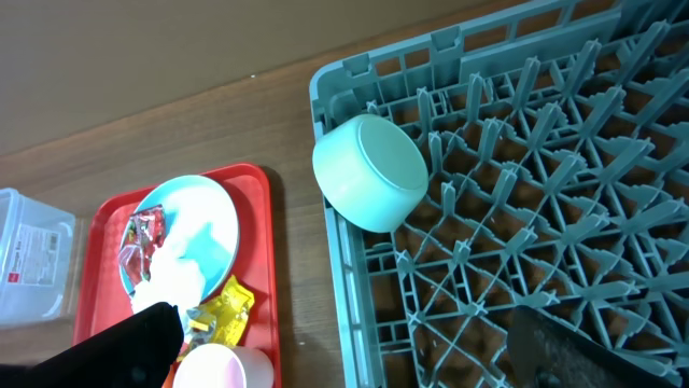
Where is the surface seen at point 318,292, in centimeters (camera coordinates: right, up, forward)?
(-2.7, -11.5, 40.5)

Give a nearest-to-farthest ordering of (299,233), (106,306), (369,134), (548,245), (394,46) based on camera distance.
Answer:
(369,134) → (548,245) → (394,46) → (299,233) → (106,306)

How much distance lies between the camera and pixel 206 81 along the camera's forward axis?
21.66 inches

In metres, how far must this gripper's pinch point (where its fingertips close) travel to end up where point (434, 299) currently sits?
0.28

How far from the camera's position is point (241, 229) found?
45.9cm

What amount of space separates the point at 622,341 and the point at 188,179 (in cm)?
51.5

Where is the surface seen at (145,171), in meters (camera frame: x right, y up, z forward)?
(-0.308, 0.034, 0.548)

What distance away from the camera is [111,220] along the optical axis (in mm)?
531

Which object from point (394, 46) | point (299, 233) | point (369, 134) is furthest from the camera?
point (299, 233)

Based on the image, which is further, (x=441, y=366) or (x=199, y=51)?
(x=199, y=51)

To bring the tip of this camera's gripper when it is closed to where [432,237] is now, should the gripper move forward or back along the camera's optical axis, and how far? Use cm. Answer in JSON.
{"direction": "forward", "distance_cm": 26.7}

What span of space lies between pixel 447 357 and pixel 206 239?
1.067 feet

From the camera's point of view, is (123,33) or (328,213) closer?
(328,213)

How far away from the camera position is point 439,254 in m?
0.37

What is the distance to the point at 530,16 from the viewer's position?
343 mm

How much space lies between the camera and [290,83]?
1.714ft

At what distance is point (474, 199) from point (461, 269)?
0.258 ft

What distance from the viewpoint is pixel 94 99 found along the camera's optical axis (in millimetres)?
556

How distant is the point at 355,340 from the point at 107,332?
0.867 feet

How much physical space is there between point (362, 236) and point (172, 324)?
303mm

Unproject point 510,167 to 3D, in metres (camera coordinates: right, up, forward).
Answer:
(0.179, 0.027, 0.366)

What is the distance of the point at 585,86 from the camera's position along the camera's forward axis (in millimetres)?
382

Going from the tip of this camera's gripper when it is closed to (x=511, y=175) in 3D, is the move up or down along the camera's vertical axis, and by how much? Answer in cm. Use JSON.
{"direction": "up", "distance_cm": 5.1}

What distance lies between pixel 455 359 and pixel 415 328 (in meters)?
0.05

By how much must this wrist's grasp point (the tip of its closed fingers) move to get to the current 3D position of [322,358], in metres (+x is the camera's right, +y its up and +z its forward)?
(-0.020, -0.145, 0.285)

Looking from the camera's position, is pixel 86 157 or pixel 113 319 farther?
pixel 86 157

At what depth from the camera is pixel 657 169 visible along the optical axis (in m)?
0.34
